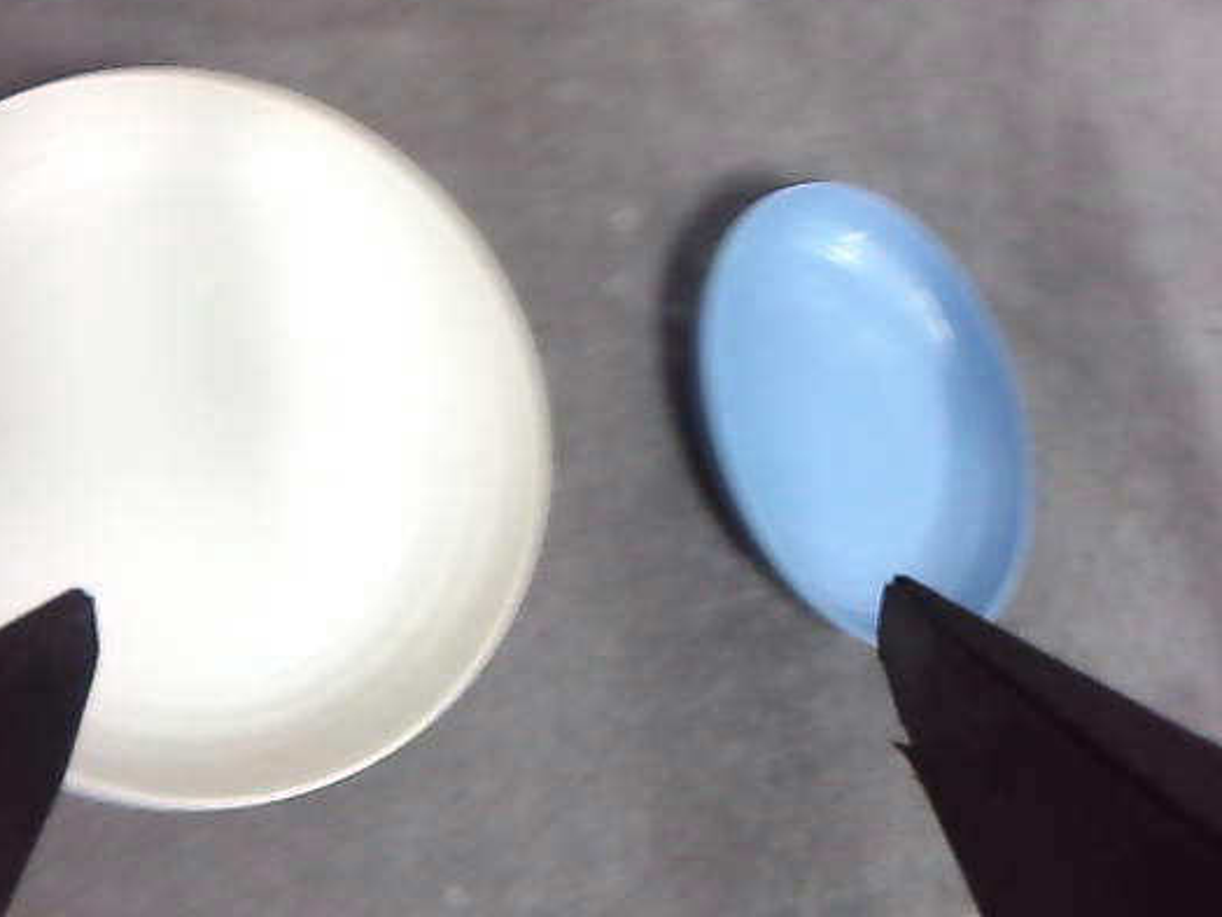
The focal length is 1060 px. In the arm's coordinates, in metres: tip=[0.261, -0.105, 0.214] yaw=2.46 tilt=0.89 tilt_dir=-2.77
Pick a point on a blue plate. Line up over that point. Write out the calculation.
Blue plate: at (866, 400)
Going straight down, the gripper lands at: (115, 713)
Offset right in the image ≈ 0.302 m
Offset up in the image ≈ 0.139 m
Image right, in the arm's axes = (cos(yaw), sin(yaw)) = (cos(2.46), sin(2.46)) = (-0.777, 0.630)
Image up, in the arm's axes = (-sin(yaw), cos(yaw)) = (-0.630, -0.777)
Move = offset right × image right + offset up × image up = 0.302 × (-0.777, 0.630) + 0.139 × (-0.630, -0.777) = (-0.322, 0.082) m
New position = tip + move = (0.261, -0.105) + (-0.322, 0.082) = (-0.061, -0.023) m
Distance to move = √((-0.322)² + 0.082²) = 0.332 m
Lined up already (within 0.02 m)? 0.332 ≥ 0.02, so no
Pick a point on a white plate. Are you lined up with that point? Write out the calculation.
White plate: at (176, 430)
Going straight down, the gripper lands at: (115, 713)
Offset right in the image ≈ 0.007 m
Offset up in the image ≈ 0.078 m
Image right, in the arm's axes = (cos(yaw), sin(yaw)) = (cos(2.46), sin(2.46)) = (-0.777, 0.630)
Image up, in the arm's axes = (-sin(yaw), cos(yaw)) = (-0.630, -0.777)
Move = offset right × image right + offset up × image up = 0.007 × (-0.777, 0.630) + 0.078 × (-0.630, -0.777) = (-0.055, -0.056) m
New position = tip + move = (0.261, -0.105) + (-0.055, -0.056) = (0.206, -0.161) m
Distance to move = √((-0.055)² + (-0.056)²) = 0.078 m
Lined up (within 0.02 m)? 0.078 ≥ 0.02, so no
